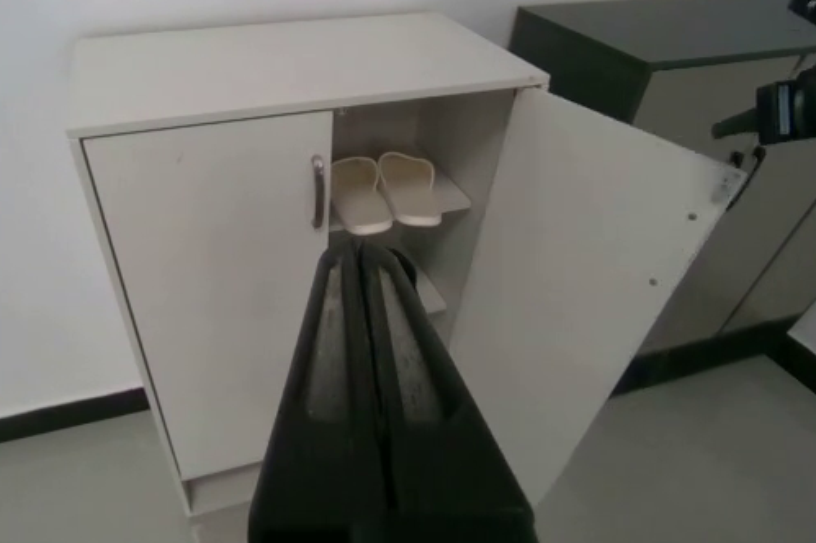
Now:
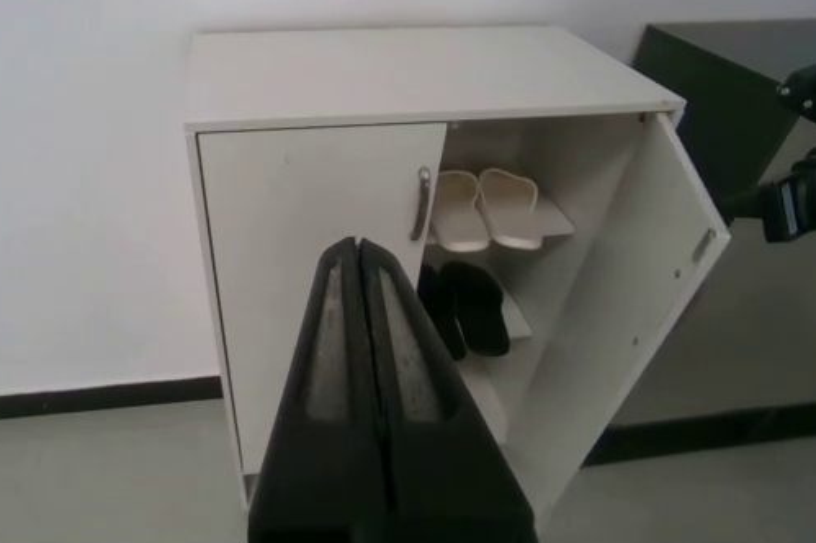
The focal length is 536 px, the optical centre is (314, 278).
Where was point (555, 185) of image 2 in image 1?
[449, 163]
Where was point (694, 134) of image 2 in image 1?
hidden
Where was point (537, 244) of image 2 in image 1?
[437, 221]
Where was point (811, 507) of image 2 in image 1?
[705, 433]
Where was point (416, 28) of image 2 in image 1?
[301, 21]
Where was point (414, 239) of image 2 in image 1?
[317, 227]
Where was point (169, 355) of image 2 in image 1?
[94, 371]
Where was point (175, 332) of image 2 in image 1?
[98, 347]
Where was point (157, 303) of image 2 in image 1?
[75, 319]
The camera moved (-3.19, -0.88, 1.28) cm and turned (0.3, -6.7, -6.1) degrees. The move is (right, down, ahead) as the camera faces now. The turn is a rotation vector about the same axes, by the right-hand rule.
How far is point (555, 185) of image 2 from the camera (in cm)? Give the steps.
In image 1: (449, 163)
Lens distortion: small
Without the rotation = (449, 163) rotated by (-0.3, 6.7, 6.1) degrees = (530, 180)
Parallax in x = 530 - 555 = -25 px
Pixels from centre = 530 - 314 = 216 px
Depth = (focal length · move right - pixels from centre · move ahead) / parallax = (536 · (-3.19) - 216 · 1.28) / (-25) = (-1709.84 - 276.48) / (-25) = -1986.32 / (-25) = 79.5 cm
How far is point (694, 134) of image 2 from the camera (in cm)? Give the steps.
In image 1: hidden, so can't triangulate
Depth ≈ 73.1 cm
